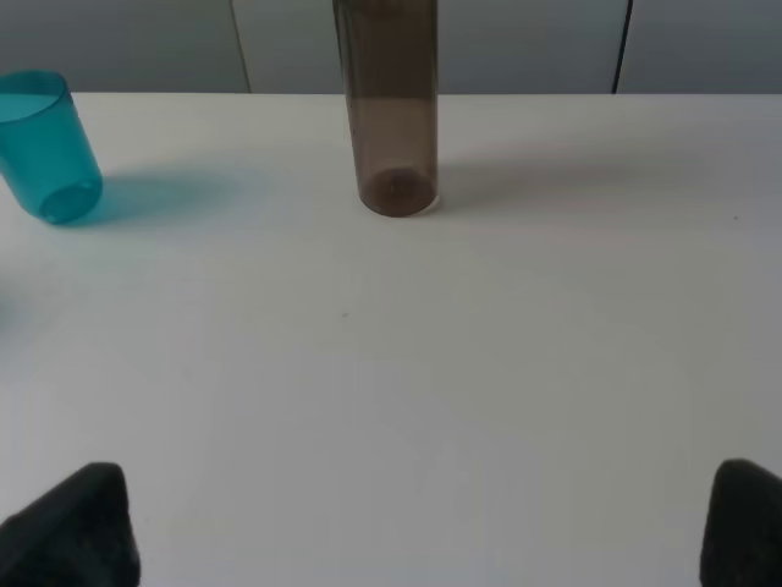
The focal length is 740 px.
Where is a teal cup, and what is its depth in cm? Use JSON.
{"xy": [48, 146], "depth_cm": 51.4}
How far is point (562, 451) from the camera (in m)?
0.42
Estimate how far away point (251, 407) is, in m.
0.45
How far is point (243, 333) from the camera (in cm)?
48.5
